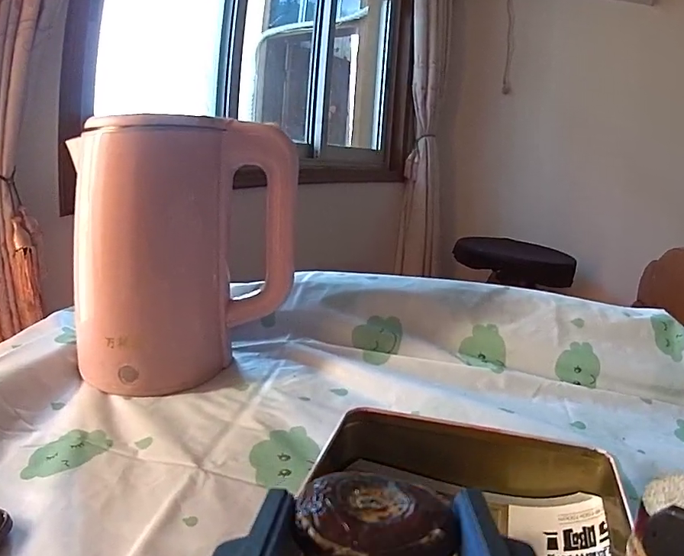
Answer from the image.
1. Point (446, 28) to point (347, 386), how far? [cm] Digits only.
238.0
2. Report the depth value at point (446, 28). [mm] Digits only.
2188
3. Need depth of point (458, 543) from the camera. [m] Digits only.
0.095
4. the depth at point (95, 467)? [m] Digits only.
0.243
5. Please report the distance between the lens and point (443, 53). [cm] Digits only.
222.5
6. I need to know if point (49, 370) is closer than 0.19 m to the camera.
Nope.
